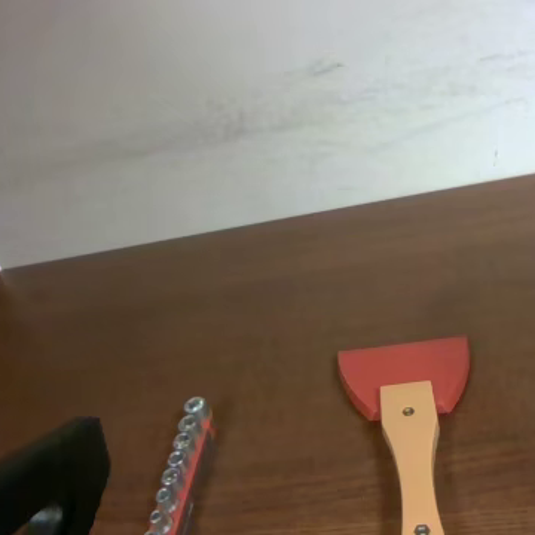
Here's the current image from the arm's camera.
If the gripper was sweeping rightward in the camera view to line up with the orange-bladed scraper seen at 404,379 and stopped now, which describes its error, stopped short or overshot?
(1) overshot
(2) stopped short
2
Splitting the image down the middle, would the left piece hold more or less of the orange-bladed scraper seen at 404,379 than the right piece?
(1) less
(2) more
1
